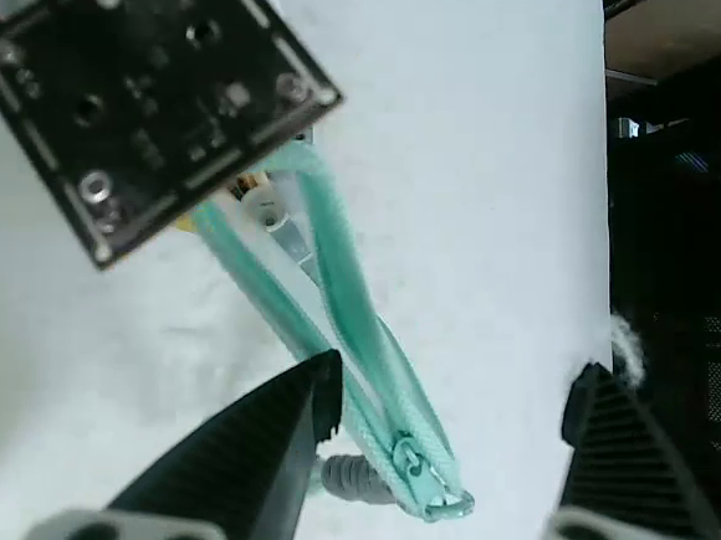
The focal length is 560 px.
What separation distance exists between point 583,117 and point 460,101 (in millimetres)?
127

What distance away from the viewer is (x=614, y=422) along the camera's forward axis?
0.104 m

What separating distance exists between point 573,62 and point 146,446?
1.304 ft

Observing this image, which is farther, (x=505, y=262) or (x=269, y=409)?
(x=505, y=262)

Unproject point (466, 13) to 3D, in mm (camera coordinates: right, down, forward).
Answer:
(71, -172, 375)

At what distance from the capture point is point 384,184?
34.6 cm

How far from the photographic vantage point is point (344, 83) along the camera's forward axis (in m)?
0.328

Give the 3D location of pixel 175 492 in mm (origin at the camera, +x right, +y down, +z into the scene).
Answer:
(-28, 34, 85)

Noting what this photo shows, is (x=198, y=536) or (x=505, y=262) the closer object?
(x=198, y=536)

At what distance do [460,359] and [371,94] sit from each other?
0.605ft

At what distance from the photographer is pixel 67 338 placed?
0.258 metres

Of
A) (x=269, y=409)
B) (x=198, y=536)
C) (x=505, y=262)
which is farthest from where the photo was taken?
(x=505, y=262)

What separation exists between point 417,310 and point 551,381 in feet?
0.477

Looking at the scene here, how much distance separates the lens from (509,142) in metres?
0.400

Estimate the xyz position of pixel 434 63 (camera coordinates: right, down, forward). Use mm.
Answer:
(48, -133, 363)

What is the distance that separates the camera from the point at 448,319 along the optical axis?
37.8 cm

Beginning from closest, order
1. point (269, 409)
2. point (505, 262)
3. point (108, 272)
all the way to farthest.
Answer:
point (269, 409), point (108, 272), point (505, 262)

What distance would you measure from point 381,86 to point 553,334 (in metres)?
0.231

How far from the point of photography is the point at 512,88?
40.0 cm

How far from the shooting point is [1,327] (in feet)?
0.800

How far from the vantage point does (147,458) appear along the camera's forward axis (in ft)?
0.914

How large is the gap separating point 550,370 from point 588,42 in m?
0.259
